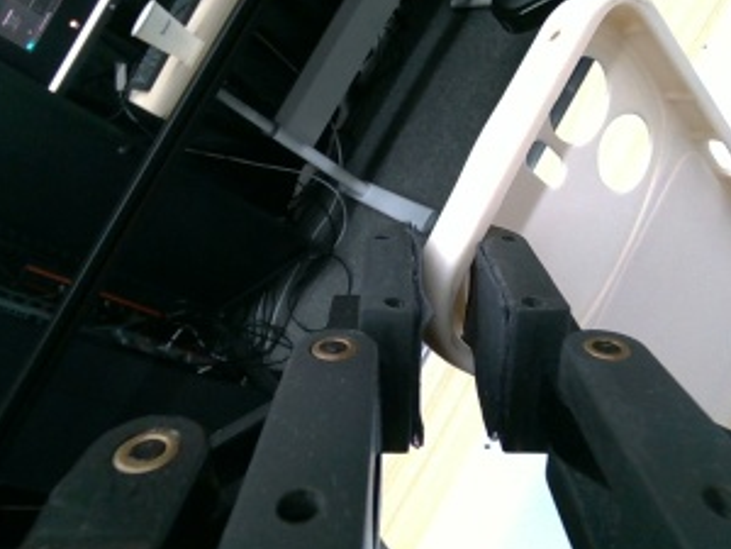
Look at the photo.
Which one's nearer, the point at 62,106 or the beige phone case at pixel 646,235?
The beige phone case at pixel 646,235.
What distance is the point at 154,247 from the camera at?
1.57 m.
The point at 71,3 or the point at 493,503: which one is nearer the camera?
The point at 493,503.
Find the distance between the point at 13,93 and the camera.
1.21 m.
Tell me how far into the scene the point at 478,486 sits, measured from the camera.
0.33 m.
How far would I have to move to get from the beige phone case at pixel 646,235 to the point at 71,3 in a straight line?
1.40 m.
What's the range from the camera to the point at 281,86?
1.59 m.
